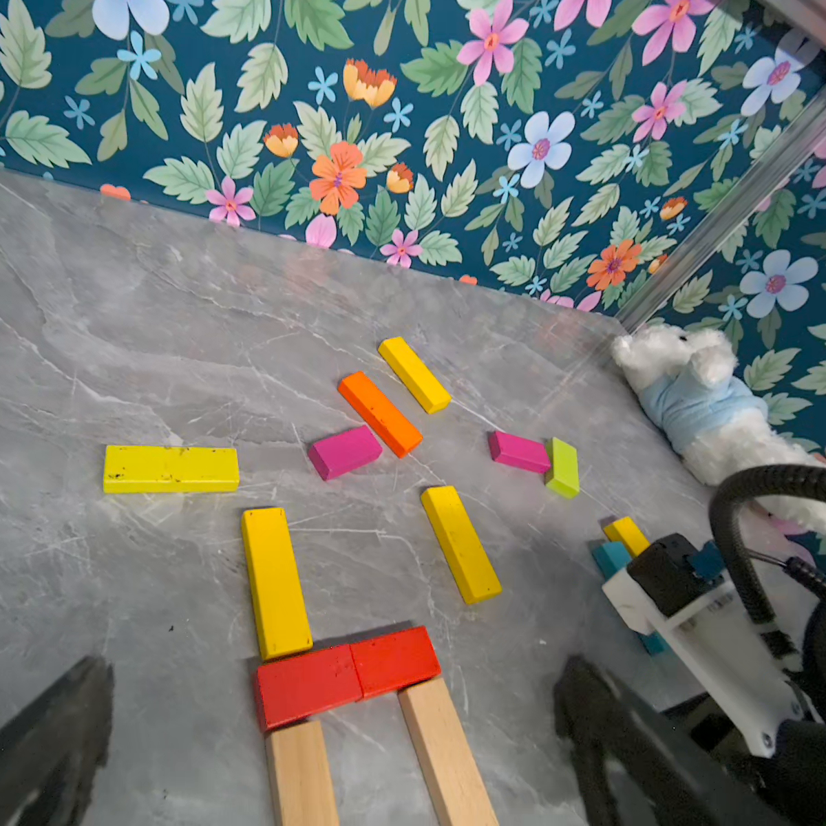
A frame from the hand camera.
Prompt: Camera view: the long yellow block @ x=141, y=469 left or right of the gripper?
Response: The long yellow block @ x=141, y=469? left.

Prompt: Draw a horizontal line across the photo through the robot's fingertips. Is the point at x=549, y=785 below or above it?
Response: In the photo, the point at x=549, y=785 is below the robot's fingertips.

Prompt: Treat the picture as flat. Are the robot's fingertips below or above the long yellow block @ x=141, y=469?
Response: The robot's fingertips appear below the long yellow block @ x=141, y=469 in the picture.

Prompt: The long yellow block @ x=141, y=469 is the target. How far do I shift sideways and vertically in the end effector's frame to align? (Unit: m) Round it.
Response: Go 0.14 metres left and 0.08 metres down.

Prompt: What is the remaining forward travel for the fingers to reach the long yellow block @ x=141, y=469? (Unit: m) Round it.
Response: I'd say 0.20 metres.

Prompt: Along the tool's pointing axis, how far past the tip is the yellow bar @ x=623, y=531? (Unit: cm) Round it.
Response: 29 centimetres along the approach axis.

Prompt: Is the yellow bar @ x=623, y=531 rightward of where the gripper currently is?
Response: Yes.

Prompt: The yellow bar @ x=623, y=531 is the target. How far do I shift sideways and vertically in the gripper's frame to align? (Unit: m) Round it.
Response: Shift 0.27 metres right and 0.21 metres down.

